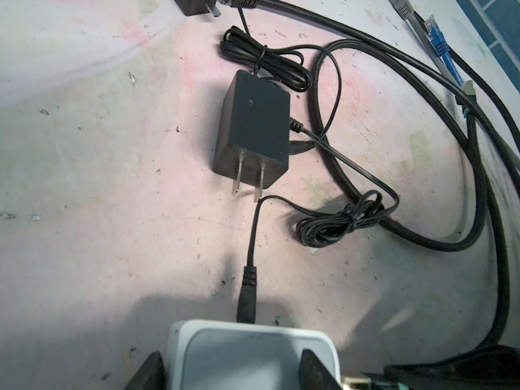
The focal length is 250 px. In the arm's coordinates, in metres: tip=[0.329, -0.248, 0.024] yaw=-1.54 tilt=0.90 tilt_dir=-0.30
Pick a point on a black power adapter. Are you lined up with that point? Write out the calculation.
Black power adapter: at (252, 150)
Going straight down, the gripper lands at: (227, 362)
Gap right in the image ~ 0.010 m
Gap up in the image ~ 0.086 m
Image right, in the arm's axes = (cos(yaw), sin(yaw)) = (cos(-1.54), sin(-1.54)) = (0.031, -1.000)
Image up, in the arm's axes = (-sin(yaw), cos(yaw)) = (1.000, 0.031)
Move = gap right * image right + gap up * image up = 0.010 * (0.031, -1.000) + 0.086 * (1.000, 0.031) = (0.086, -0.007) m
Target = tip + move = (0.329, -0.248) + (0.086, -0.007) = (0.415, -0.255) m
Length of the move = sqrt(0.086**2 + (-0.007)**2) = 0.086 m
Lined up (within 0.02 m)? 0.086 >= 0.02, so no
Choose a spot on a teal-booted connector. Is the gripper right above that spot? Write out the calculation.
Teal-booted connector: at (438, 42)
Going straight down, the gripper lands at: (227, 362)
Gap right in the image ~ 0.269 m
Gap up in the image ~ 0.304 m
Image right, in the arm's axes = (cos(yaw), sin(yaw)) = (cos(-1.54), sin(-1.54)) = (0.031, -1.000)
Image up, in the arm's axes = (-sin(yaw), cos(yaw)) = (1.000, 0.031)
Move = gap right * image right + gap up * image up = 0.269 * (0.031, -1.000) + 0.304 * (1.000, 0.031) = (0.312, -0.260) m
Target = tip + move = (0.329, -0.248) + (0.312, -0.260) = (0.641, -0.508) m
Length of the move = sqrt(0.312**2 + (-0.260)**2) = 0.406 m
Lined up (within 0.02 m)? 0.406 >= 0.02, so no
